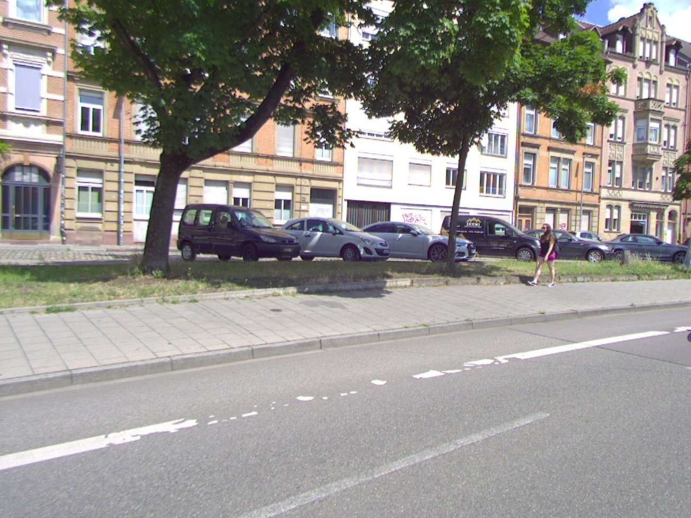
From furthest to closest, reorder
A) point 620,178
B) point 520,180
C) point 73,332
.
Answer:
1. point 620,178
2. point 520,180
3. point 73,332

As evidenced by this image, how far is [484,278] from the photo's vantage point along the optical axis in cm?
1328

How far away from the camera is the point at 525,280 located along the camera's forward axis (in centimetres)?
1389

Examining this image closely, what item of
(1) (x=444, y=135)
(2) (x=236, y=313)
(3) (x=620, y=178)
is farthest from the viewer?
(3) (x=620, y=178)

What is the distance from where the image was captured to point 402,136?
14809mm

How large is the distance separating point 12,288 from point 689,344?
1039cm

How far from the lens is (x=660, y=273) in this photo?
16427mm

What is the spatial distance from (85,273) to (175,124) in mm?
3369

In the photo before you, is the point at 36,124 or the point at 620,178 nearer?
the point at 36,124

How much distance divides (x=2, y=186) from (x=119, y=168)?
4.91 metres

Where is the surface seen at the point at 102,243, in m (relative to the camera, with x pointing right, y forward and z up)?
(-11.09, 24.47, 0.70)

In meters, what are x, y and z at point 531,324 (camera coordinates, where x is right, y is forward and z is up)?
(3.31, 9.21, -1.11)

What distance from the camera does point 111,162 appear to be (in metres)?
24.4

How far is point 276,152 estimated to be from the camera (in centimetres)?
2817

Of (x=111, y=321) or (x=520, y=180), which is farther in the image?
(x=520, y=180)

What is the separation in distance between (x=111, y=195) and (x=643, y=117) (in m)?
40.1

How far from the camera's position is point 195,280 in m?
10.1

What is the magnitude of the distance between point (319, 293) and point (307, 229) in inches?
265

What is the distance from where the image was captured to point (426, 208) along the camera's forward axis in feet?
108

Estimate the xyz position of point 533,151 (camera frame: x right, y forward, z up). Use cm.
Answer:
(1358, 3708, 745)

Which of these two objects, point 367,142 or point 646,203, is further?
point 646,203

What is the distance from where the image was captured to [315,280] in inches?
442

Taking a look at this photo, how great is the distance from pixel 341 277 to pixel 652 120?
4026 cm
